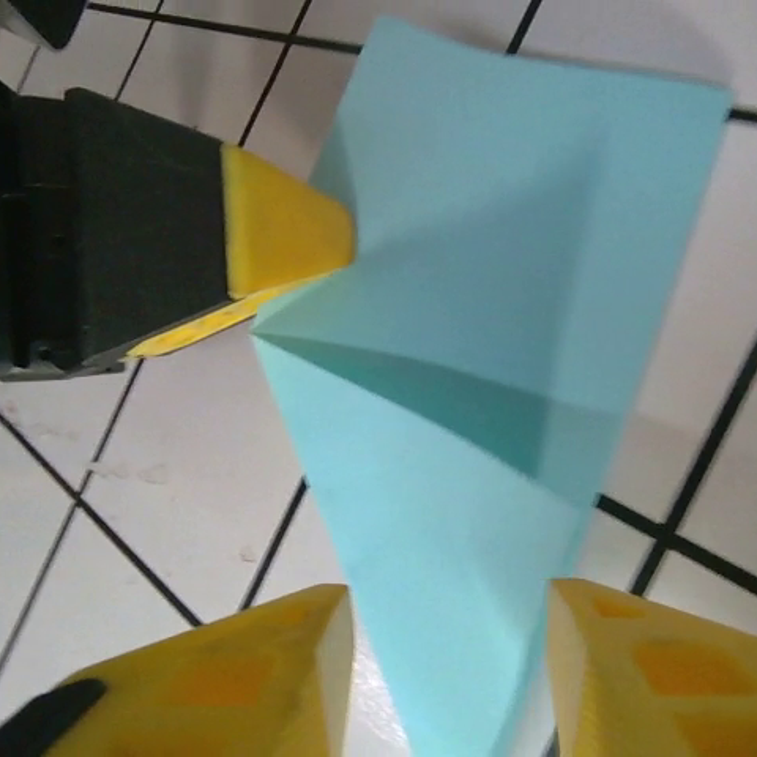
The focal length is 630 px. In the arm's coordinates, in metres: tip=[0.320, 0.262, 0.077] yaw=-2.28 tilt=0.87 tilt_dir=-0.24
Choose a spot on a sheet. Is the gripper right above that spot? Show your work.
Sheet: at (513, 268)
Spot straight below the gripper: (575, 596)
Offset right in the picture ≈ -0.008 m
Offset up in the picture ≈ 0.086 m
Picture right, in the arm's axes = (cos(yaw), sin(yaw)) = (cos(-2.28), sin(-2.28)) = (-0.651, -0.759)
Picture up, in the arm's axes = (-sin(yaw), cos(yaw)) = (0.759, -0.651)
Move = offset right × picture right + offset up × picture up = -0.008 × (-0.651, -0.759) + 0.086 × (0.759, -0.651) = (0.070, -0.050) m
Goal = tip + move = (0.320, 0.262) + (0.070, -0.050) = (0.390, 0.212) m
Length of the move = √(0.070² + (-0.050)²) = 0.086 m
Lined up (within 0.02 m)? 0.086 ≥ 0.02, so no
